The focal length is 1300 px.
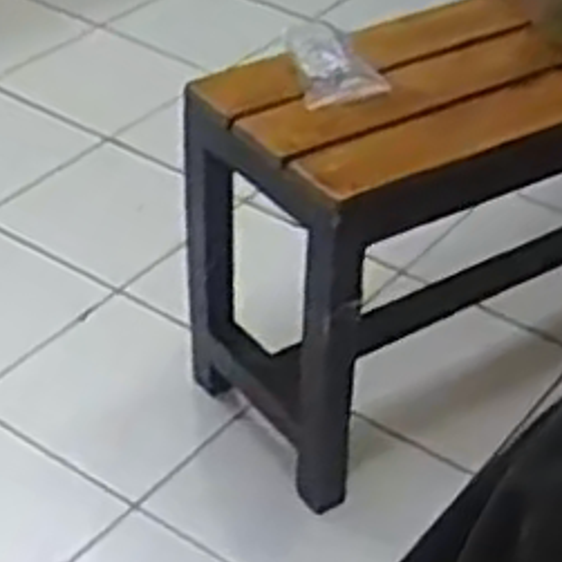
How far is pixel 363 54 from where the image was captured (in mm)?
1501

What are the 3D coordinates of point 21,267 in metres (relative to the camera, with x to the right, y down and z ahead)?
(-0.411, -0.021, 2.057)

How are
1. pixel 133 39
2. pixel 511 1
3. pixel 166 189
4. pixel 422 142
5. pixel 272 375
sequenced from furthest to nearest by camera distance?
pixel 133 39 → pixel 166 189 → pixel 272 375 → pixel 511 1 → pixel 422 142

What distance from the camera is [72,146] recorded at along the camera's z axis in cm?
256.6

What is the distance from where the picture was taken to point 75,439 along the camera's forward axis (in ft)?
5.845

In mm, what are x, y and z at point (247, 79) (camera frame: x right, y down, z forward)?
(-38, -231, 1486)

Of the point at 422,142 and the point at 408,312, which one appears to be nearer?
the point at 422,142

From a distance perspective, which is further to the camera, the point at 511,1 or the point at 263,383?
the point at 263,383

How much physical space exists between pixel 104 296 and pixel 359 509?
23.08 inches

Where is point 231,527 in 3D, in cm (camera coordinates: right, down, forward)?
(-6.2, 30.9, 163.5)

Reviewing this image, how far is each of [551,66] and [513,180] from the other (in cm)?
16.2

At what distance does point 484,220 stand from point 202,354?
1.435 feet

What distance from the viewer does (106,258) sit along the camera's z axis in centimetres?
207.5

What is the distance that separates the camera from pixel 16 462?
5.725 feet

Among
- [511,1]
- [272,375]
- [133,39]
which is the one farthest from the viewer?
[133,39]

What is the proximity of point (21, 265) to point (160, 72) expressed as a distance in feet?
2.420

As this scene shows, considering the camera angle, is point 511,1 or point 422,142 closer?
point 422,142

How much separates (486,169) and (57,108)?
53.52 inches

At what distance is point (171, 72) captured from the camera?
267.6 cm

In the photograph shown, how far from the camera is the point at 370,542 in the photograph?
1.616 metres

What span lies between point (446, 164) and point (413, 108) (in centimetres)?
11.6

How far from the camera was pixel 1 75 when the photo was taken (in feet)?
8.475

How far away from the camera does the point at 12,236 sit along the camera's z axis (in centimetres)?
209.6
